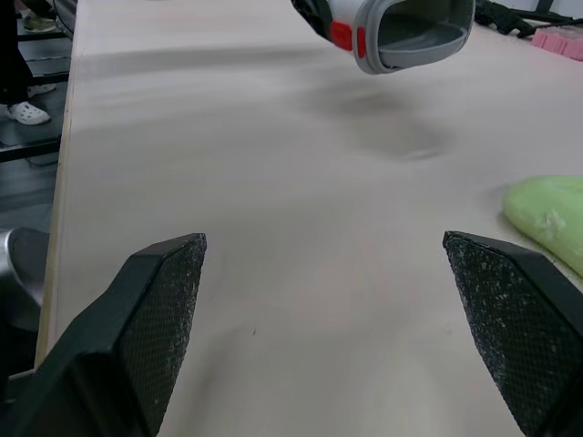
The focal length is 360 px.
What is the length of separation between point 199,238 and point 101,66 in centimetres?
31.2

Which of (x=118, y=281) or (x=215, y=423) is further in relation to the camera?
(x=215, y=423)

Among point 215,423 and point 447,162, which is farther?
point 447,162

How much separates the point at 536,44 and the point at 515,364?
50.9 cm

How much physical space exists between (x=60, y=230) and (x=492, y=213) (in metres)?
0.21

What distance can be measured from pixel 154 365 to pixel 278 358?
53 millimetres

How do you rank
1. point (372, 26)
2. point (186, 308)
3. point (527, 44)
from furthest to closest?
1. point (527, 44)
2. point (372, 26)
3. point (186, 308)

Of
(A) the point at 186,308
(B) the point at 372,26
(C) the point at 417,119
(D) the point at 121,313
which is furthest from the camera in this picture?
(C) the point at 417,119

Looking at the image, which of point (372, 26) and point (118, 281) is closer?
point (118, 281)

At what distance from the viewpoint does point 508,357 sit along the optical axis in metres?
0.07

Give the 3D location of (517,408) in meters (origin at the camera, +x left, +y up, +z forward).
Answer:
(-0.045, -0.038, 0.071)

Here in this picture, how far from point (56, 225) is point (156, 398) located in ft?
0.44

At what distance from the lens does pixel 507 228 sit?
174 millimetres

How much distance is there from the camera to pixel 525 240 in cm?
16.4

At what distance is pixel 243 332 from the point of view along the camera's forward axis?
0.12 meters

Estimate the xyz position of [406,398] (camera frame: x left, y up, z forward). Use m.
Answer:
(-0.033, -0.052, 0.103)

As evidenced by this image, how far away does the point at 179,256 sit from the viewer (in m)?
0.08

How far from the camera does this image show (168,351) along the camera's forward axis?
0.07 m

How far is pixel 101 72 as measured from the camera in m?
0.32

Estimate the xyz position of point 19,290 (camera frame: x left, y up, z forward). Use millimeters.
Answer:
(169, -44, 218)

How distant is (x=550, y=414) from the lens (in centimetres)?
6.2

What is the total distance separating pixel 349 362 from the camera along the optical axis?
4.42 inches

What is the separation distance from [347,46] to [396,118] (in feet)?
0.23
